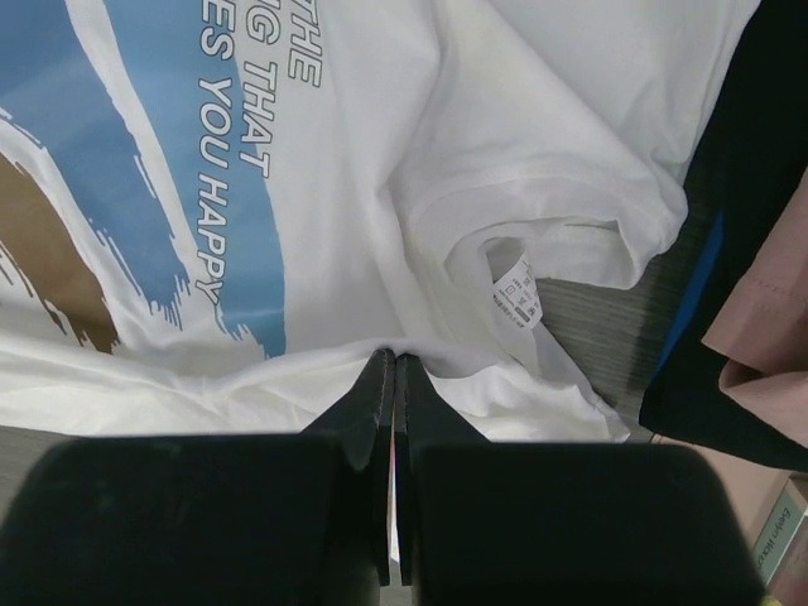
From the image, the width of the care label at (514, 289) is estimated at 1.7 centimetres.
Along its longest axis, the care label at (514, 289) measures 2.4 centimetres.
The depth of the white t-shirt at (287, 182) is 20.4 centimetres.
